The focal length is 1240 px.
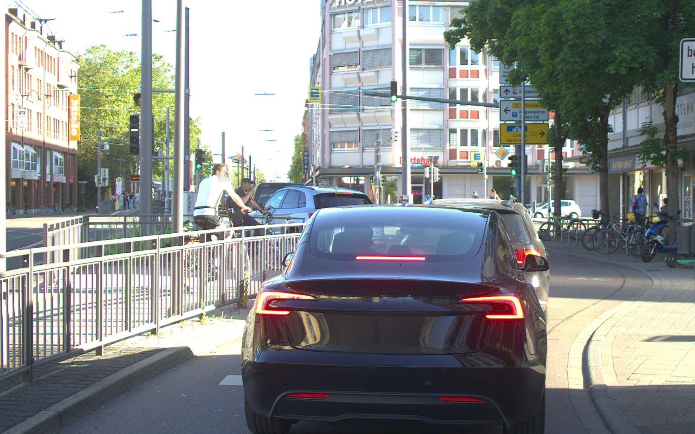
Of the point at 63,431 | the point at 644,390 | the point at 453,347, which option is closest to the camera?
the point at 453,347

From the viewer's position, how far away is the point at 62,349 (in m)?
9.54

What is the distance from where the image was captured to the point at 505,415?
6833 millimetres

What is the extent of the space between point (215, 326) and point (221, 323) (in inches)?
12.3

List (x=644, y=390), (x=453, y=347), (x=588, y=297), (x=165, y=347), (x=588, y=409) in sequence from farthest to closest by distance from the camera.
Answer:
1. (x=588, y=297)
2. (x=165, y=347)
3. (x=644, y=390)
4. (x=588, y=409)
5. (x=453, y=347)

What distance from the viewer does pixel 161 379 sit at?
9910 millimetres

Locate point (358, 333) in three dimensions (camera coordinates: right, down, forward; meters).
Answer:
(0.07, 0.67, 6.87)

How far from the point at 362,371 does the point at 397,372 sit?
7.7 inches

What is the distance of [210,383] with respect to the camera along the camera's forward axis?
32.4 feet

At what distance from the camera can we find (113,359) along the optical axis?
33.8ft

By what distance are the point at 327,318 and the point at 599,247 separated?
29355 millimetres

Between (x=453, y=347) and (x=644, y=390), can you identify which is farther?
(x=644, y=390)

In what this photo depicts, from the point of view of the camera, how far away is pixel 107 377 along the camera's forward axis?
9.38m

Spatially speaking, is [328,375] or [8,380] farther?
[8,380]

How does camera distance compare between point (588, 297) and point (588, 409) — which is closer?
point (588, 409)

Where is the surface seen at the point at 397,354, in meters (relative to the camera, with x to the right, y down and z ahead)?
(0.29, 0.78, 6.84)

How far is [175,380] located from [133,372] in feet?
1.60

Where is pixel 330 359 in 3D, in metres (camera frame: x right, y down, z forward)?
(-0.08, 0.82, 6.99)

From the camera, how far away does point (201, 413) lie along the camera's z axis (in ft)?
28.2

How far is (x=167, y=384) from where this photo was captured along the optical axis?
32.2ft

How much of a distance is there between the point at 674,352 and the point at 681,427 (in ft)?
13.4

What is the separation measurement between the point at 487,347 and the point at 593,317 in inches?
352

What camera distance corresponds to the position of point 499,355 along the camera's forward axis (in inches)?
268
